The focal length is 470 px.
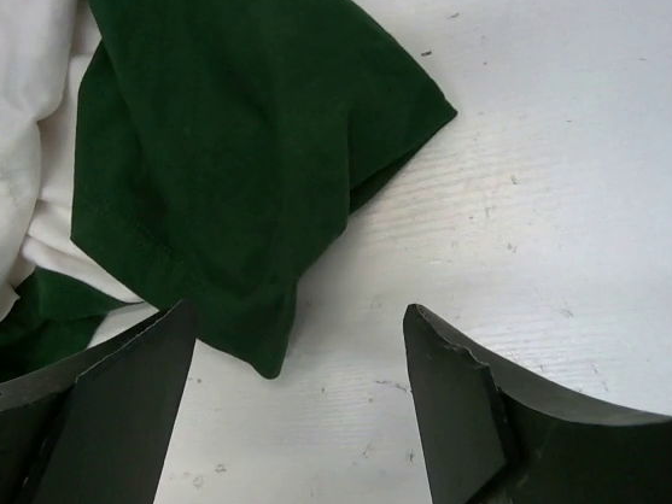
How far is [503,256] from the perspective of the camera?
0.225 metres

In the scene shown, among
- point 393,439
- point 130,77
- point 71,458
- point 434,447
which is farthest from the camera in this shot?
point 393,439

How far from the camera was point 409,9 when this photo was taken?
0.232 m

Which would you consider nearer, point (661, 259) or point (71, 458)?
point (71, 458)

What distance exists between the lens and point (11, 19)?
21.6 cm

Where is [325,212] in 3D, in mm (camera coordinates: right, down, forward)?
(-5, -18, 215)

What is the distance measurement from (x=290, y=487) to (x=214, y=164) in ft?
0.546

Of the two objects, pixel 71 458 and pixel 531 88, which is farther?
pixel 531 88

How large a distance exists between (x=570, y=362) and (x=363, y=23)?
18.2 centimetres

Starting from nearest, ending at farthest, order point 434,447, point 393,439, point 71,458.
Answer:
point 71,458 < point 434,447 < point 393,439

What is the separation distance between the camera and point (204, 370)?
0.807 feet

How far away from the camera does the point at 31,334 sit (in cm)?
25.1

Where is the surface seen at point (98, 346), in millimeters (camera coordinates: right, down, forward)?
(-54, 22, 105)

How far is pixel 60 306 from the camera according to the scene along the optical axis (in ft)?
0.730

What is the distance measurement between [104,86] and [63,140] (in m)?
0.038

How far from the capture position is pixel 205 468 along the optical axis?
24.6 centimetres

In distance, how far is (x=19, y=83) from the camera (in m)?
0.218

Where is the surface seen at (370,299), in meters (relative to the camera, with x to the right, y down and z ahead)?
(0.017, 0.024, 0.234)

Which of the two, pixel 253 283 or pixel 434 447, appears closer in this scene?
pixel 434 447

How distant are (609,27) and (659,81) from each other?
0.033 metres

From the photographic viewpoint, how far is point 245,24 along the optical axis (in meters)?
0.208

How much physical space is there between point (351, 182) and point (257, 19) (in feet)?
0.271

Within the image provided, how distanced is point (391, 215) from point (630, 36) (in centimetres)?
13.3
